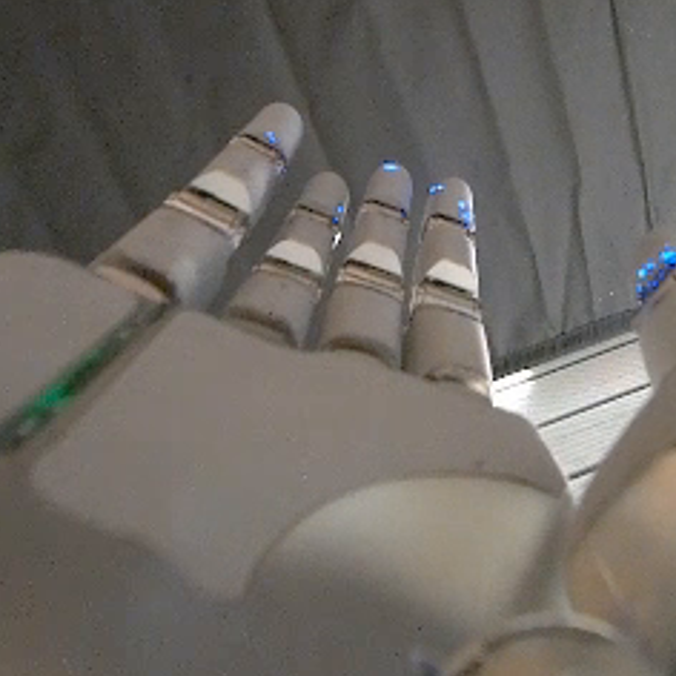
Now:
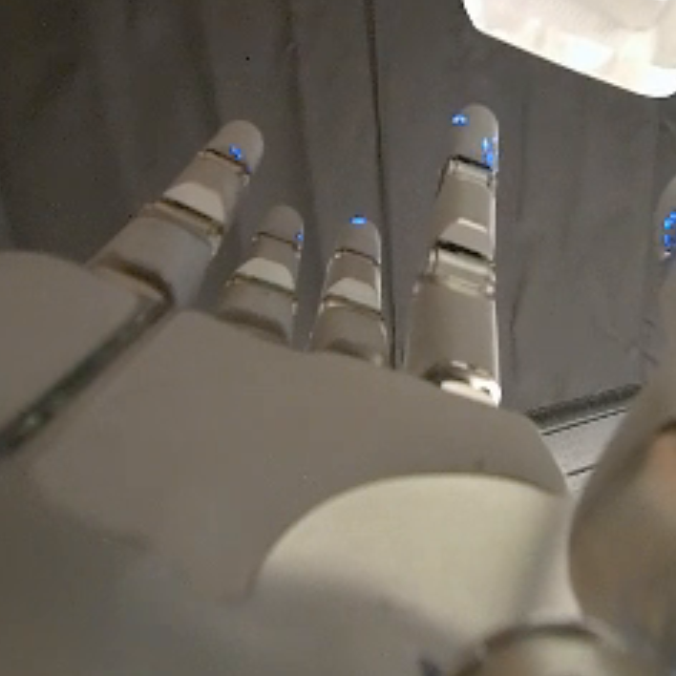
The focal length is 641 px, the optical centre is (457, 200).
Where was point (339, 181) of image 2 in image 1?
[581, 62]
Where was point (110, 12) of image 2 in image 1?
out of view
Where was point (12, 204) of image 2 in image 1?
[322, 134]
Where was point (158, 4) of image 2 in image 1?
out of view
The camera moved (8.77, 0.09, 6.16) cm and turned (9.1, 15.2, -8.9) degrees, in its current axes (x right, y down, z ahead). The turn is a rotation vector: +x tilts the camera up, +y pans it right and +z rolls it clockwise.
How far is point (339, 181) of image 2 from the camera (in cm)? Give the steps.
Same point in image 1: (581, 62)
Lens distortion: small, but non-square pixels can throw off triangulation
Depth ≈ 73.0 cm
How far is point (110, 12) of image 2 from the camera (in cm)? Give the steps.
Same point in image 1: out of view, so can't triangulate
Depth ≈ 61.7 cm
